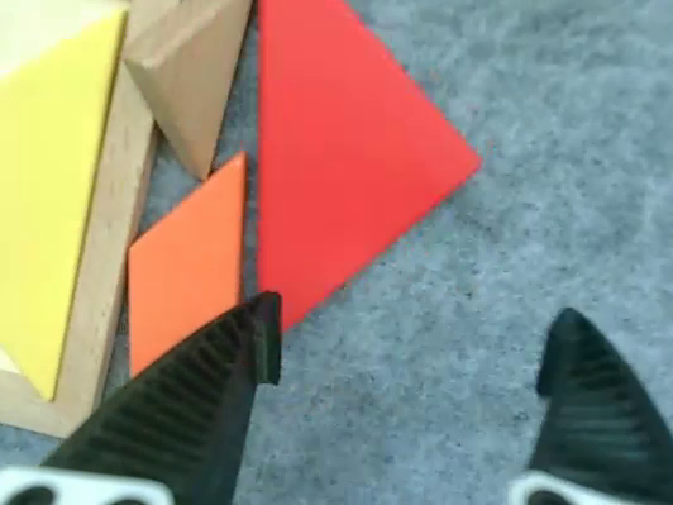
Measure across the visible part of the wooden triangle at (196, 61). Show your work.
Actual span ≈ 2.1 cm
Edge pixels: (131, 44), (234, 71)
Apparent span = √((234 − 131)² + (71 − 44)²) = 106 px
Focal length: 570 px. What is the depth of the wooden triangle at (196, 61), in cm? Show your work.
Depth = focal length × actual span ÷ apparent span = 570 × 2.1 ÷ 106 = 11.3 cm
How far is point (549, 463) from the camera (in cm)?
7.8
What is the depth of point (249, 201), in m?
0.13
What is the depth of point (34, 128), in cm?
12.0
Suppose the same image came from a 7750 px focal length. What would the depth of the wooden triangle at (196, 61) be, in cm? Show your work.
Depth = focal length × actual span ÷ apparent span = 7750 × 2.1 ÷ 106 = 153.5 cm
